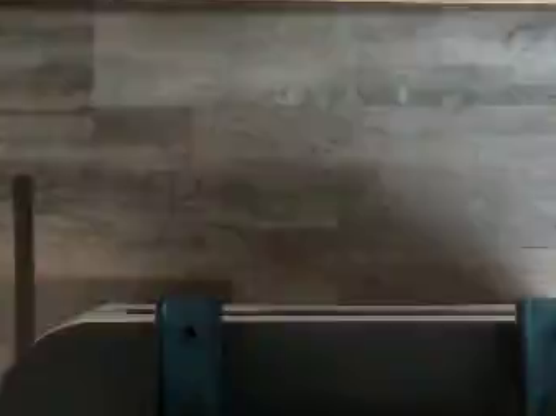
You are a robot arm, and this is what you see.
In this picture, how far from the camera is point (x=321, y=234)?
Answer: Approx. 100.9 cm
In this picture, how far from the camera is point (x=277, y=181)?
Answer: Approx. 101.0 cm
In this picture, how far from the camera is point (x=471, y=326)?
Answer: Approx. 65.5 cm
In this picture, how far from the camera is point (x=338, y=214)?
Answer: Approx. 100.8 cm
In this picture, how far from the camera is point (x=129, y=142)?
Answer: Approx. 101.7 cm
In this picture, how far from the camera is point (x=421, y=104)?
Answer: Approx. 100.1 cm
